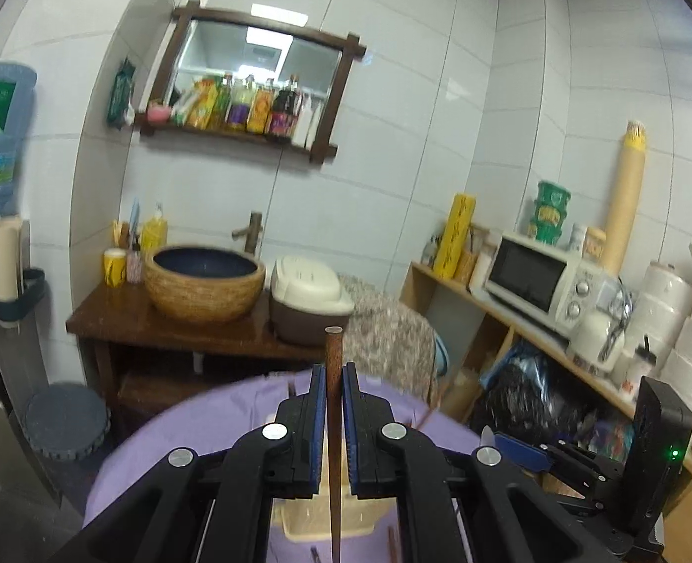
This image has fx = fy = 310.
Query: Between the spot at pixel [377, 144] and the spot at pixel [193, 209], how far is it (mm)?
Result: That's roughly 775mm.
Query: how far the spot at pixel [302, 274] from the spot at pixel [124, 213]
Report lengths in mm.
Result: roughly 756mm
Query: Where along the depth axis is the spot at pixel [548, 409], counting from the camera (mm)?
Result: It's 690mm away.
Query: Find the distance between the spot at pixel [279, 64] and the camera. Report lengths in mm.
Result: About 930mm from the camera.
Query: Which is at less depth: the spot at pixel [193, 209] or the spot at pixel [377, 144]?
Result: The nearer one is the spot at pixel [193, 209].
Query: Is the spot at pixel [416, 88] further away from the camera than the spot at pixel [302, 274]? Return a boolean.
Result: True
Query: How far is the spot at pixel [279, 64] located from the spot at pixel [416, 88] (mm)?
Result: Best guess: 598mm.
